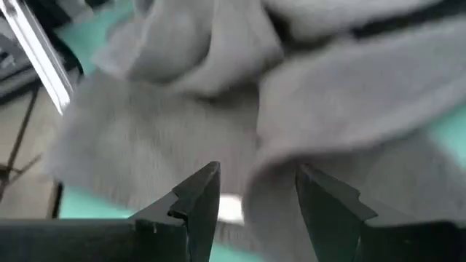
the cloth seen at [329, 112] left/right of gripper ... right
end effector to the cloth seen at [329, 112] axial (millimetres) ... 36
